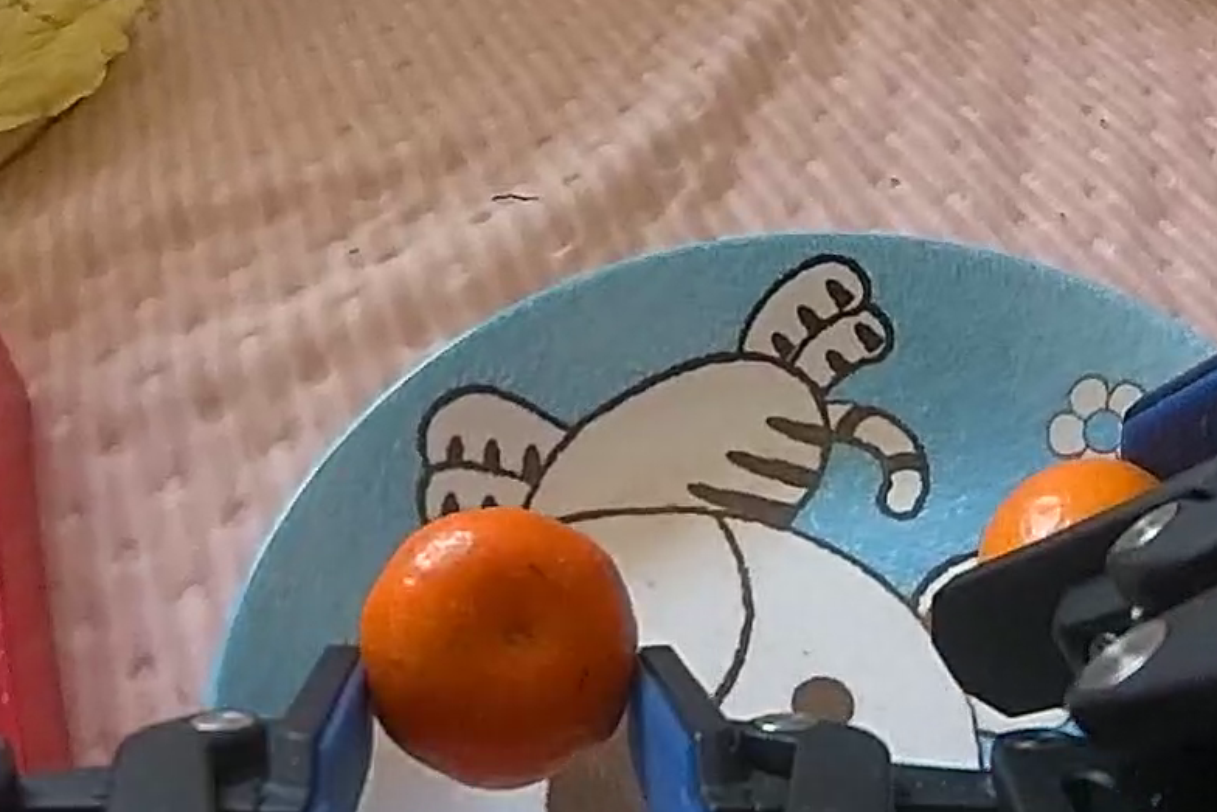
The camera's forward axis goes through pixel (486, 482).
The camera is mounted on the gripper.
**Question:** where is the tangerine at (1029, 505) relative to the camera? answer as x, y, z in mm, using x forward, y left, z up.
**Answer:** (139, -71, -15)

